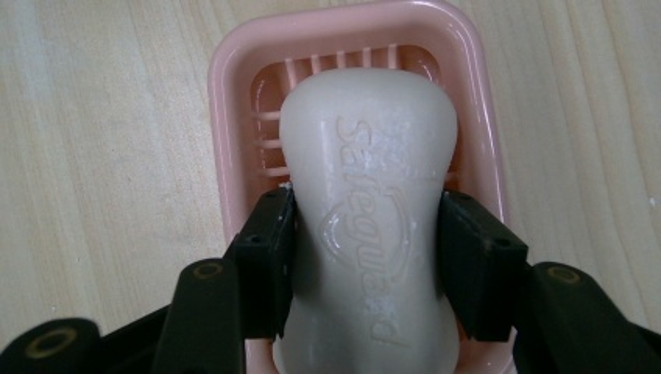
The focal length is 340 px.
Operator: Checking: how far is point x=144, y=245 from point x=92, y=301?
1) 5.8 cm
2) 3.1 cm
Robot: 2) 3.1 cm
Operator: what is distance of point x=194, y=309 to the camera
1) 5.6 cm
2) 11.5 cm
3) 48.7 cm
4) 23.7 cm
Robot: 1) 5.6 cm
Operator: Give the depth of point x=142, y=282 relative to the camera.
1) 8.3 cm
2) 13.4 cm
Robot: 2) 13.4 cm
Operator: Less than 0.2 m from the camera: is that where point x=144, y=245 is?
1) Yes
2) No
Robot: 1) Yes
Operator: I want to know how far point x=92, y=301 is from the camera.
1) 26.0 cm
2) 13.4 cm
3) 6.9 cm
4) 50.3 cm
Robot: 2) 13.4 cm
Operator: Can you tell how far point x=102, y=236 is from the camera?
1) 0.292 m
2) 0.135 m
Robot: 2) 0.135 m
